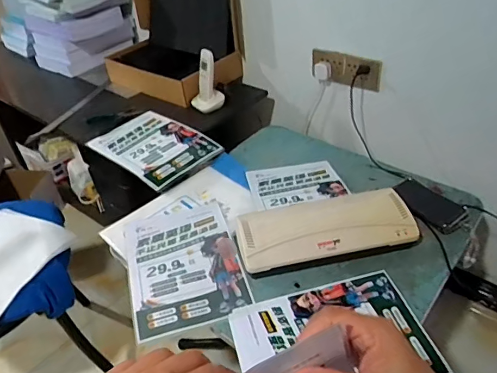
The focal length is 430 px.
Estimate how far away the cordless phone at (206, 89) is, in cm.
120.4
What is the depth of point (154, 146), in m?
1.112
